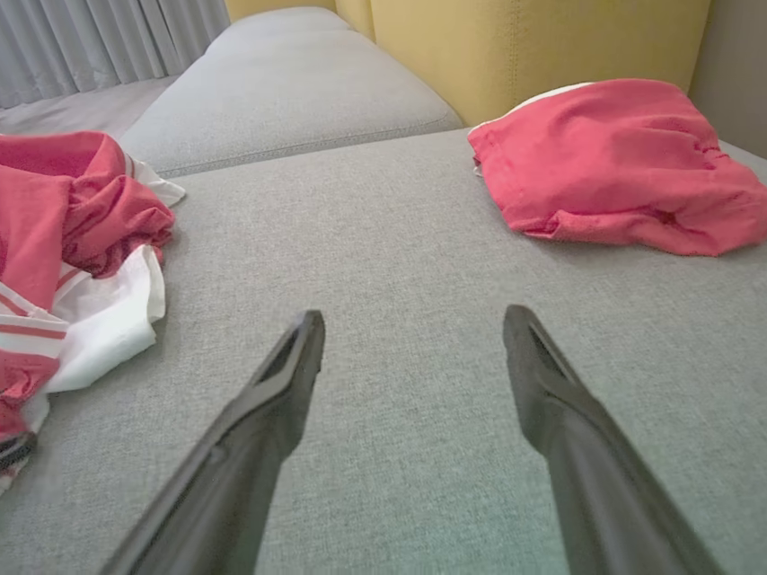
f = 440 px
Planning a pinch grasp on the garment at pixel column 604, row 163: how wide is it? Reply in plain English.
That'd be about 7.1 inches.
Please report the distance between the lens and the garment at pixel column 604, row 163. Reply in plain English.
Its depth is about 10.0 inches.
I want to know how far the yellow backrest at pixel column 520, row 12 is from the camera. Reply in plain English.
The camera is 21.2 inches from the yellow backrest at pixel column 520, row 12.
